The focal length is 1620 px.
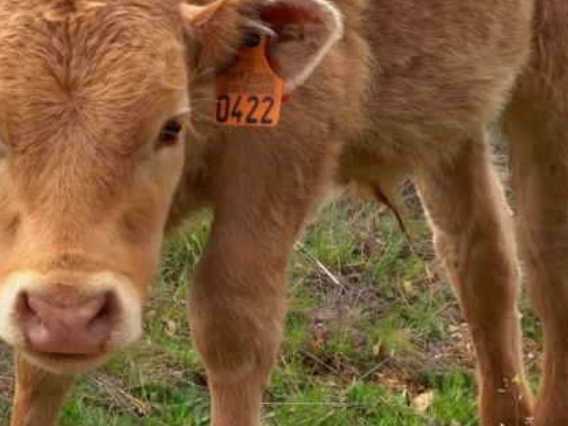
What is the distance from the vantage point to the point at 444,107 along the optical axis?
6510 mm

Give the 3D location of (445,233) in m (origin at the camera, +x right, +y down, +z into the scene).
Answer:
(0.74, 0.10, 7.67)

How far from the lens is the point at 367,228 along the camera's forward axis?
9447 millimetres

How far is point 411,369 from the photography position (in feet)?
27.6

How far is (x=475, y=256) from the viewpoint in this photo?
24.8 ft

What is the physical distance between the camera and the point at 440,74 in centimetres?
645

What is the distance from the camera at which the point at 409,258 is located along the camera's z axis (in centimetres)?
942

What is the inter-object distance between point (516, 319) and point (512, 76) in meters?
1.28

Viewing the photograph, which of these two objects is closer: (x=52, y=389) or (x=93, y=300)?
(x=93, y=300)

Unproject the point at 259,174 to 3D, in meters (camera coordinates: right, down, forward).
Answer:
(-0.08, -0.13, 5.43)

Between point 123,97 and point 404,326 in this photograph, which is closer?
point 123,97

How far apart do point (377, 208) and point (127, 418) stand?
313cm

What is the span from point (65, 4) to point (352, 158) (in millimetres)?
1889

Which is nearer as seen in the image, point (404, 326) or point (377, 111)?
point (377, 111)

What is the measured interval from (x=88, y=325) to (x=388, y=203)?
3134mm

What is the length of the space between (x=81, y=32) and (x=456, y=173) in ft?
10.8

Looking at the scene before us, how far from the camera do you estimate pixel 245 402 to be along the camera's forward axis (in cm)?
542

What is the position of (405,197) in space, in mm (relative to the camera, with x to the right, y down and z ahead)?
(784, -95, 10731)

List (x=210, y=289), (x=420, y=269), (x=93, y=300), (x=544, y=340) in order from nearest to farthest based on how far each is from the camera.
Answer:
1. (x=93, y=300)
2. (x=210, y=289)
3. (x=544, y=340)
4. (x=420, y=269)

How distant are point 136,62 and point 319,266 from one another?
164 inches

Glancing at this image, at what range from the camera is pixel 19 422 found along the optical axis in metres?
5.64

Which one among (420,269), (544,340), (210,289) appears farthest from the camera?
(420,269)

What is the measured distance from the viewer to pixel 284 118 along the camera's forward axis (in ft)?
17.9
